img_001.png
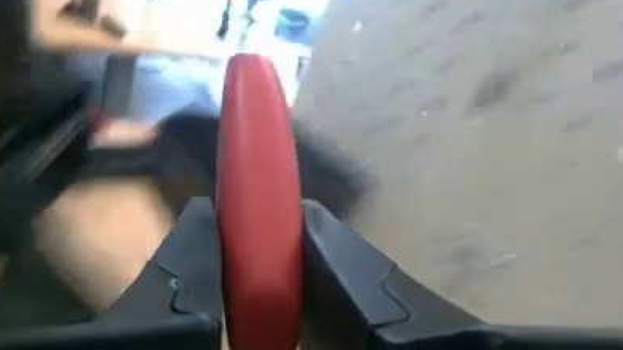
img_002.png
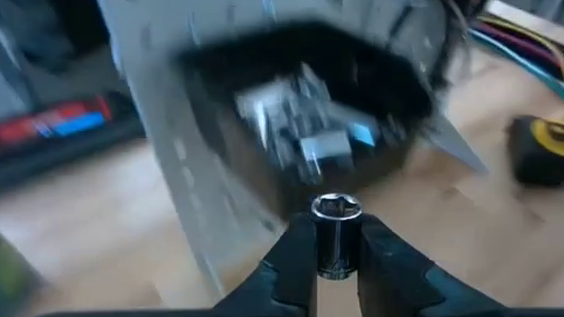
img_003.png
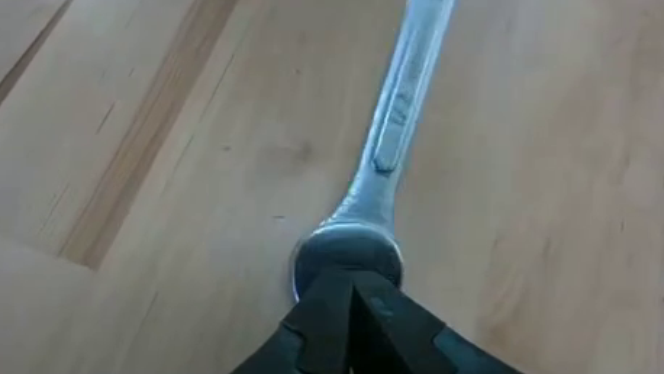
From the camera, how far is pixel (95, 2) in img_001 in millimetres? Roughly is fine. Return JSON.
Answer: {"result_mm": 1670}
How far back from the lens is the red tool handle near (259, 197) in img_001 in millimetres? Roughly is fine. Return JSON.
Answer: {"result_mm": 92}
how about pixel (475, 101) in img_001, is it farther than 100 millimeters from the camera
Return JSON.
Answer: {"result": true}
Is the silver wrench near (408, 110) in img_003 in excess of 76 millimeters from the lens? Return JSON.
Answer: {"result": true}
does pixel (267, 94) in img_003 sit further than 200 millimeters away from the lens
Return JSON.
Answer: {"result": false}
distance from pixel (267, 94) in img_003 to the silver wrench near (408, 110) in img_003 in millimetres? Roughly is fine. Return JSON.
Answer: {"result_mm": 30}
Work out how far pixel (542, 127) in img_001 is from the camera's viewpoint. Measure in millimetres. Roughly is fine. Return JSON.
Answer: {"result_mm": 262}
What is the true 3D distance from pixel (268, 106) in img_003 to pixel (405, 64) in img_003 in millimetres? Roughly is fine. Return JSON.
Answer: {"result_mm": 32}
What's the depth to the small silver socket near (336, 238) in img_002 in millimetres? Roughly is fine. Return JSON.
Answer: {"result_mm": 98}
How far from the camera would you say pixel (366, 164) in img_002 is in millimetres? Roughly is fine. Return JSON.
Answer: {"result_mm": 182}
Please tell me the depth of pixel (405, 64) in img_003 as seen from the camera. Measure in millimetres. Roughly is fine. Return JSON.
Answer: {"result_mm": 105}
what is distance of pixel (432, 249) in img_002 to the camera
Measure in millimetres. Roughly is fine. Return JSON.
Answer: {"result_mm": 365}
